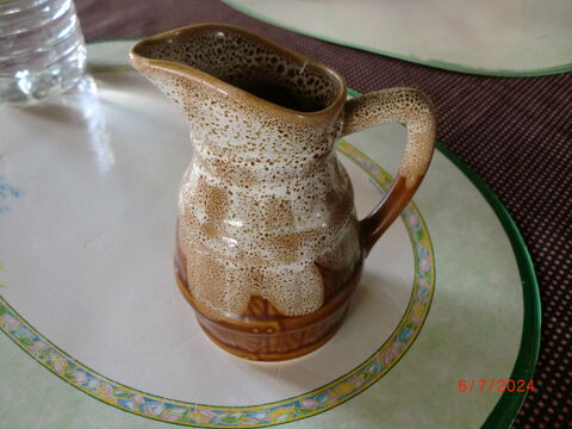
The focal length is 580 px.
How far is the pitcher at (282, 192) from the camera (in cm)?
23.0
